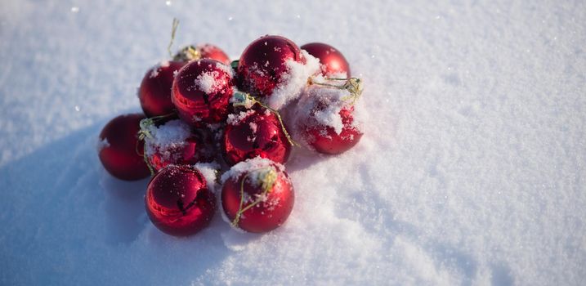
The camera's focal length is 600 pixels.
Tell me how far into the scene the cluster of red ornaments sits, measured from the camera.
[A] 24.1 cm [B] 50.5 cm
B
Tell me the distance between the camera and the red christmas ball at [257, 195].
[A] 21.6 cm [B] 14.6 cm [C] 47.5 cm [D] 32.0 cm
C
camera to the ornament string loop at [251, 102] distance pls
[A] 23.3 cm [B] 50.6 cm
B
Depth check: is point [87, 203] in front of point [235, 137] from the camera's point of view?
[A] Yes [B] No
B
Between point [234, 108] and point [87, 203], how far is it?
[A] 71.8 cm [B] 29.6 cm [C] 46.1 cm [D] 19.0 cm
D
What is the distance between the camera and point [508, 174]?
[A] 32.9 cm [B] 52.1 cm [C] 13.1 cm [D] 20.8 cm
B
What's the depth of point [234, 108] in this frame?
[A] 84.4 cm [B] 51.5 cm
B
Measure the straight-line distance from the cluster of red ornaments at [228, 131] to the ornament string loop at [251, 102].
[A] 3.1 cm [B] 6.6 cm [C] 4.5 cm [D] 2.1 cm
A
